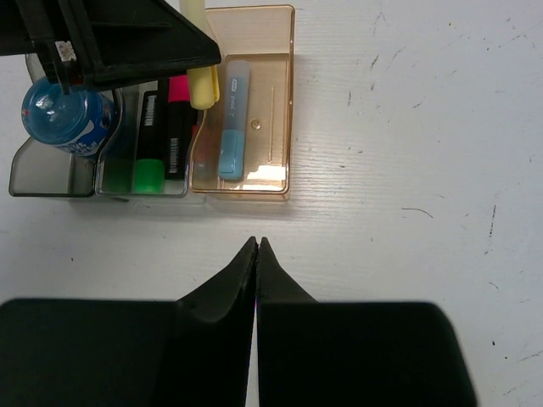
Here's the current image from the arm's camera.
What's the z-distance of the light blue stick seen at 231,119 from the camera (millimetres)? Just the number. 317
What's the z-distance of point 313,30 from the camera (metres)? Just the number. 0.336
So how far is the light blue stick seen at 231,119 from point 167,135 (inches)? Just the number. 2.4
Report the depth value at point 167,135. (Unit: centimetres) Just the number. 31.3
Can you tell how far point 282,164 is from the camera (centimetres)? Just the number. 32.1
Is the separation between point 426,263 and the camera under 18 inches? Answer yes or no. yes
